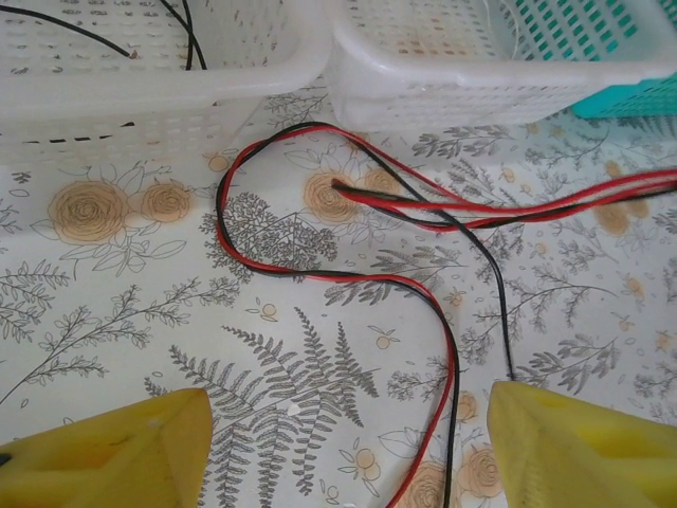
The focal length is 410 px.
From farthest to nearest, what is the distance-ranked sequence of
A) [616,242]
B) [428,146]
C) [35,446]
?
[616,242] → [428,146] → [35,446]

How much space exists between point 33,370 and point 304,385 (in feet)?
0.441

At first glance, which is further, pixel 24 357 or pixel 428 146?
pixel 428 146

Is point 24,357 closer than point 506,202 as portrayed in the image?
Yes

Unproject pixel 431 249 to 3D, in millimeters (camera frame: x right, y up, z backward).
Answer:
(63, 4, -294)

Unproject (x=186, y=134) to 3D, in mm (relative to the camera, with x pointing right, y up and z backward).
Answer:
(-83, 64, -220)

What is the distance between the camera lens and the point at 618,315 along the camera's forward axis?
0.326 m

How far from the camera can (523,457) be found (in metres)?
0.076

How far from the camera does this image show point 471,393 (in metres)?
0.263

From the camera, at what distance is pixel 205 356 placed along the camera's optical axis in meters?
0.224

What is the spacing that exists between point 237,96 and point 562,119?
346 millimetres

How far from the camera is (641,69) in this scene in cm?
25.8

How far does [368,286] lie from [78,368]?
0.166m

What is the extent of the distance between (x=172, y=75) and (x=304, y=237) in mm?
131

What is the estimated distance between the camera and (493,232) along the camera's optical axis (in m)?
0.317

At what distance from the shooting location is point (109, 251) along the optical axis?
22.8 centimetres

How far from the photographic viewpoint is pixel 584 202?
1.185 ft
